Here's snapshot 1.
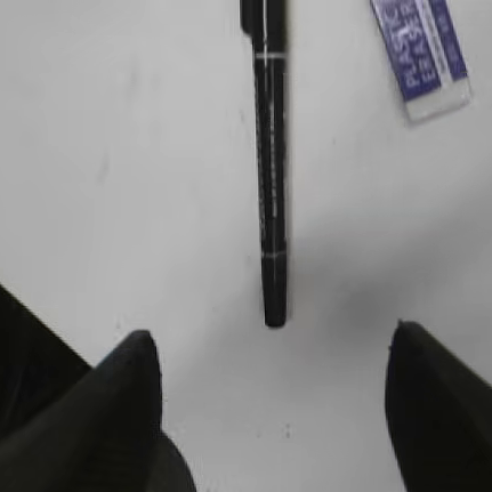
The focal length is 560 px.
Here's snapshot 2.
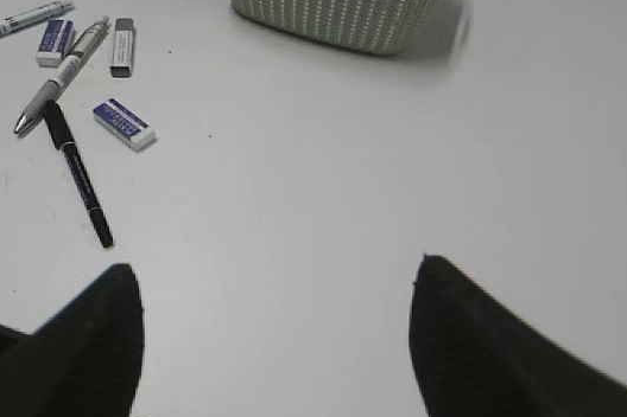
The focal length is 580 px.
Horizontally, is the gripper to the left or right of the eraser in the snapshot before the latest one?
left
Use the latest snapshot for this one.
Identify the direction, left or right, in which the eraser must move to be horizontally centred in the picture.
right
